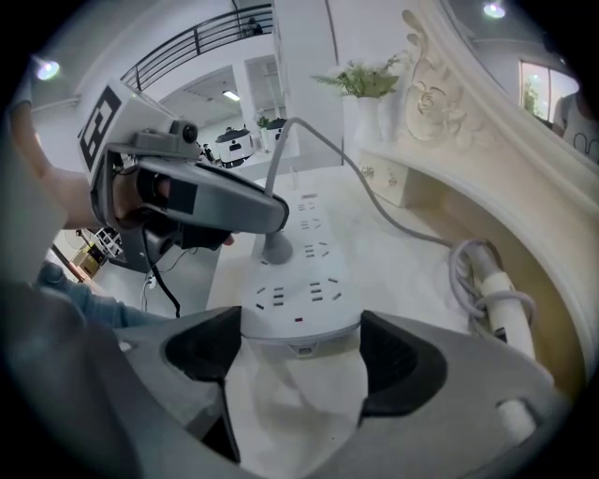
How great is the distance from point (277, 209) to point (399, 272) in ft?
0.462

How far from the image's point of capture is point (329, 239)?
0.126 meters

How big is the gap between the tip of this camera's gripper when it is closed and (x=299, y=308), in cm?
1.7

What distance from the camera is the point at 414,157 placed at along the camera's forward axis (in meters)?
0.167

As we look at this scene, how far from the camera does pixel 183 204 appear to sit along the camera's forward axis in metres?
0.069

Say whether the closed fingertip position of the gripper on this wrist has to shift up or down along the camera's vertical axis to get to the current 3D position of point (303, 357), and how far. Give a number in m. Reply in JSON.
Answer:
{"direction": "down", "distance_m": 0.040}

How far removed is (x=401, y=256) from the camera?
0.481 ft

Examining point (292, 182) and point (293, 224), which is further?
point (292, 182)

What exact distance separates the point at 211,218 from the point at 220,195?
0.015 m

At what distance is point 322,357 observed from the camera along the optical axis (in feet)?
0.294

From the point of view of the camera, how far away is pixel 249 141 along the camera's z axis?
5.772 ft

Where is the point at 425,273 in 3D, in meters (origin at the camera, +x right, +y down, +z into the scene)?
(0.140, 0.039, 0.124)

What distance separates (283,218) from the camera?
0.105 m

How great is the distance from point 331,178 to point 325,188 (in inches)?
2.76

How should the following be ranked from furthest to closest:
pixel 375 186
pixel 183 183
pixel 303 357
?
pixel 375 186
pixel 303 357
pixel 183 183

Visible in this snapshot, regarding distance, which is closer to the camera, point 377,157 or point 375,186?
point 377,157

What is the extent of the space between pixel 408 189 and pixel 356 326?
0.741ft

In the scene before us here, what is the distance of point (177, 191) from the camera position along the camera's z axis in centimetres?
6.5

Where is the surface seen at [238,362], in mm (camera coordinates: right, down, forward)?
(-51, 104, 90)

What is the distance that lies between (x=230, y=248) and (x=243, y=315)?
0.139 meters

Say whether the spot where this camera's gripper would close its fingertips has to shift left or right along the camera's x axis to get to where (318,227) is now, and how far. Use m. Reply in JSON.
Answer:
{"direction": "right", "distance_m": 0.026}

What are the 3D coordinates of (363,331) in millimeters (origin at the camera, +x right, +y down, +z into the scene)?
(37, 54, 69)

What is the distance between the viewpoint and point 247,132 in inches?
68.09

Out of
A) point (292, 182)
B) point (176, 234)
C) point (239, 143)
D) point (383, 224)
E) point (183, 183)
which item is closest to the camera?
point (183, 183)

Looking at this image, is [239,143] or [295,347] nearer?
[295,347]

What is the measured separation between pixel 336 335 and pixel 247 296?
0.223 feet

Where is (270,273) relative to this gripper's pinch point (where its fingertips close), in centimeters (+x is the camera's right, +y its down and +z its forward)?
(-2.0, -2.0, 2.3)
